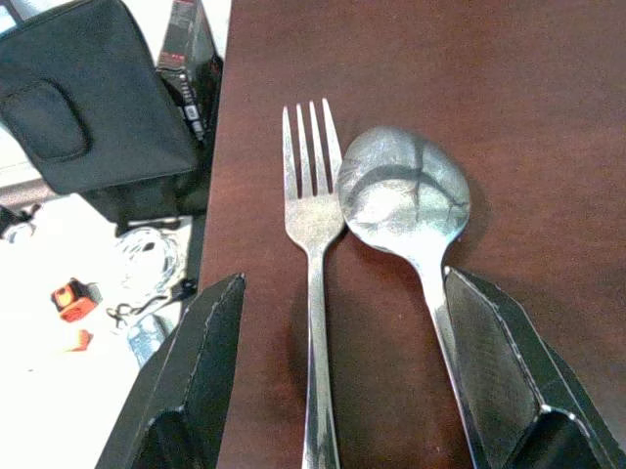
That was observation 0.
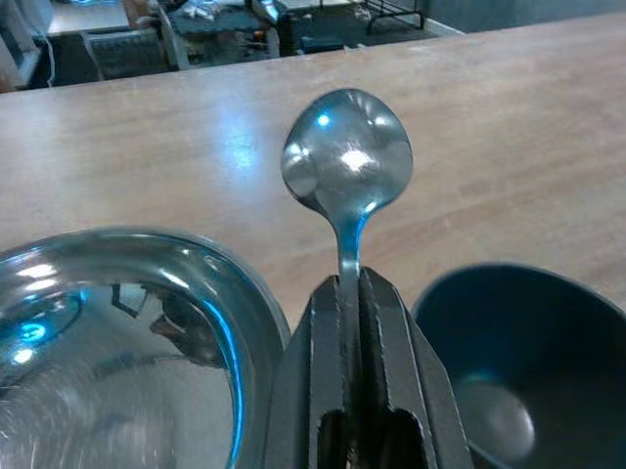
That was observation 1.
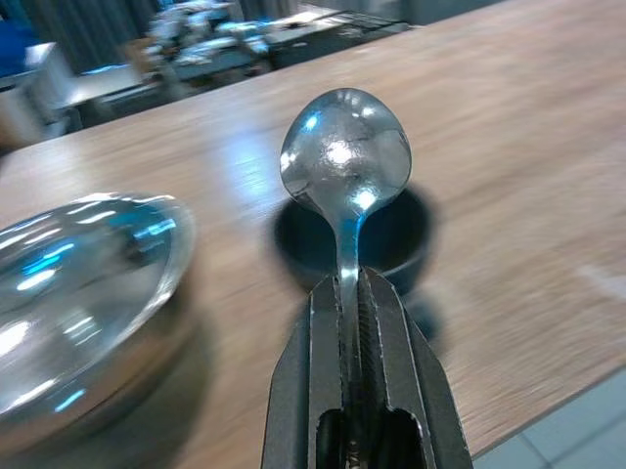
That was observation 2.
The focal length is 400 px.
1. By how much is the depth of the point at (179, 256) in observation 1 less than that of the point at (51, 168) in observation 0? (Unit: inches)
25.2
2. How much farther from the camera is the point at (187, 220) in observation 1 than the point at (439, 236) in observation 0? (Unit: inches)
7.8
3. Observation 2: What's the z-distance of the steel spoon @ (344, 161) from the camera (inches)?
5.2
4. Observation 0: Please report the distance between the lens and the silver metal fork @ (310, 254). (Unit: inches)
4.8
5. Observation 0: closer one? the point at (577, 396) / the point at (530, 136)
point at (577, 396)
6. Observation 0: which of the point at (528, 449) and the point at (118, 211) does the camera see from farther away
point at (118, 211)
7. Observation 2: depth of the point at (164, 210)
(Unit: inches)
9.5
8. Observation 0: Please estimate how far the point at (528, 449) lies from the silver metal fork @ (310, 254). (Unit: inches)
2.8
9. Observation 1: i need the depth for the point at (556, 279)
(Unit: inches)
7.2
